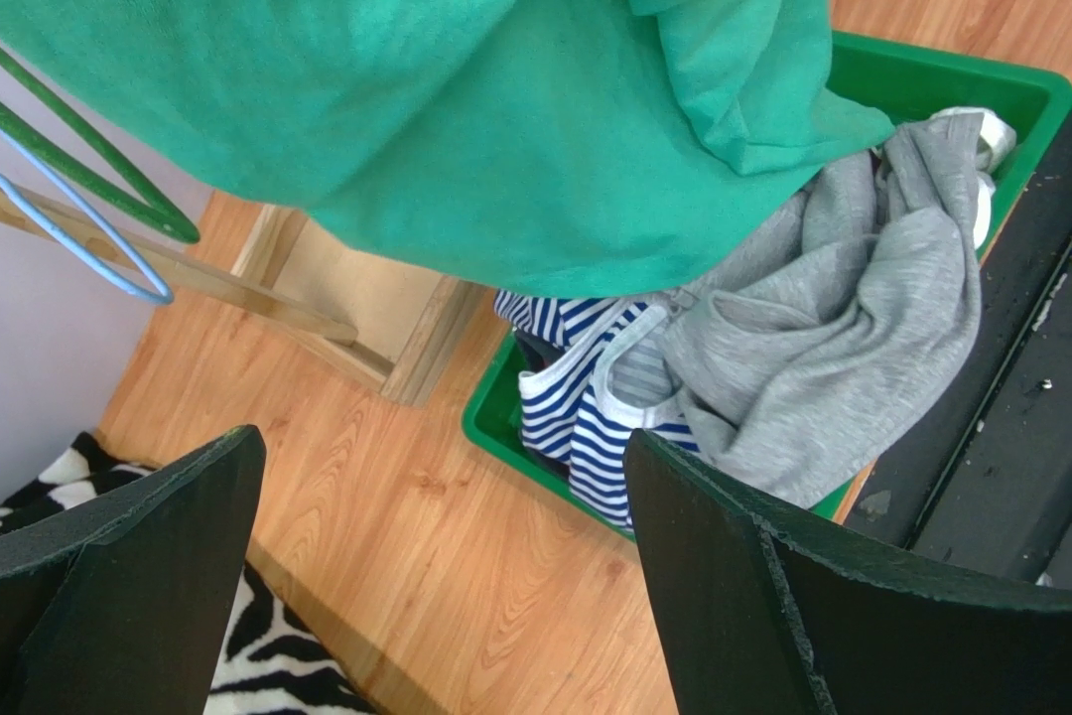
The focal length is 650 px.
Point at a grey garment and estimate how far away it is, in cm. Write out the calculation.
Position in the image: (819, 346)
Opposite edges: (697, 441), (976, 207)
Apparent size = √((976 - 697)² + (441 - 207)²) = 364 px
Actual size ≈ 18.4 cm
Depth = focal length × actual size / apparent size = 650 × 18.4 / 364 = 32.9 cm
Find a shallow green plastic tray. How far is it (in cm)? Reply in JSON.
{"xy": [911, 80], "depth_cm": 42.5}
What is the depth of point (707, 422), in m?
0.319
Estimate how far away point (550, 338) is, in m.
0.384
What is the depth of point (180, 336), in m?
0.735
